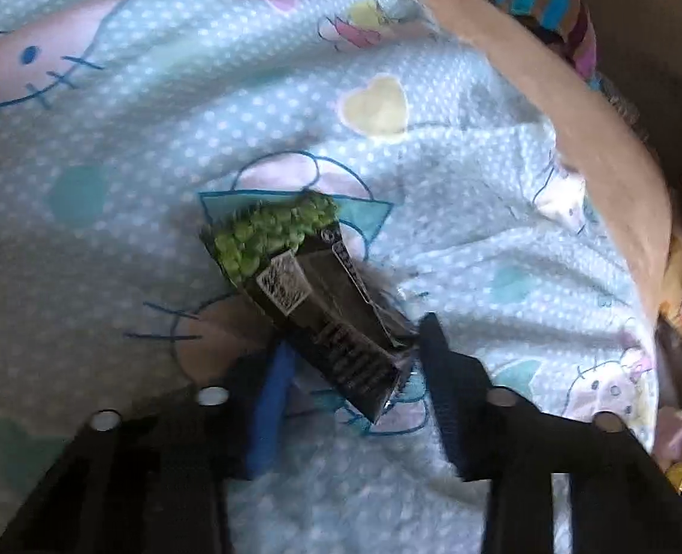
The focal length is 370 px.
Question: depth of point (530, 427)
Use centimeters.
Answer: 6.8

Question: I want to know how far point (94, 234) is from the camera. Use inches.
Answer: 3.9

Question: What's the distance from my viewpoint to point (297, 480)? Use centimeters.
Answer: 8.1

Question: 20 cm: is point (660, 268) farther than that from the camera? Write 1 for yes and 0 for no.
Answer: 1

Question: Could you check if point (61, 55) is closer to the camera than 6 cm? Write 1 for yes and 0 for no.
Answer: 0

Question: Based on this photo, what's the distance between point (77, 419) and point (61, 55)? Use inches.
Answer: 4.9

